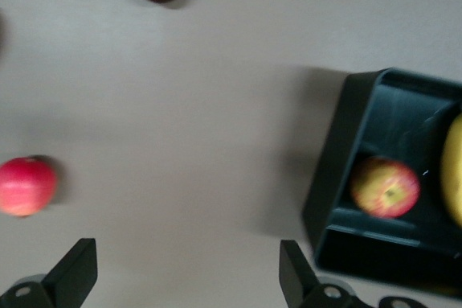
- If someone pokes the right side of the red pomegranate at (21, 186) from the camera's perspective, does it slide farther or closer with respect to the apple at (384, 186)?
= farther
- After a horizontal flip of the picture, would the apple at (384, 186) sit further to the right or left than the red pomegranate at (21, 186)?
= left
